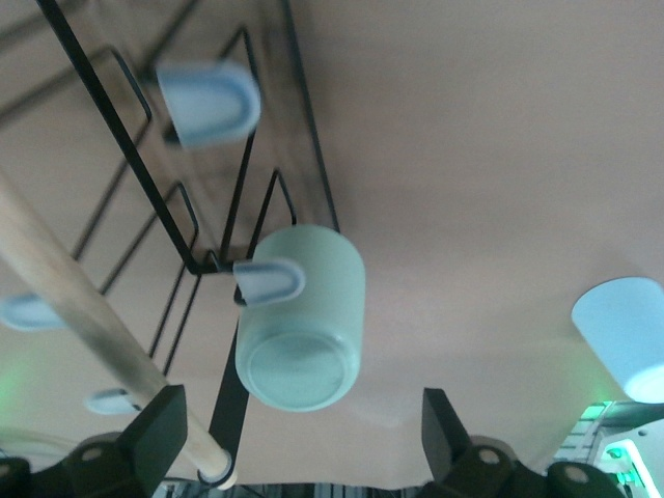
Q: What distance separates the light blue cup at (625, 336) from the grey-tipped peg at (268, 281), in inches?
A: I get 12 inches.
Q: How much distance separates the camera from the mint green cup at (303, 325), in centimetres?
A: The depth is 20 centimetres.
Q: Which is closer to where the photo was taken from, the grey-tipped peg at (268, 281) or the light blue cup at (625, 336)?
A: The closer one is the grey-tipped peg.
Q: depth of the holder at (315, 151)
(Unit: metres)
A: 0.28 metres, roughly.
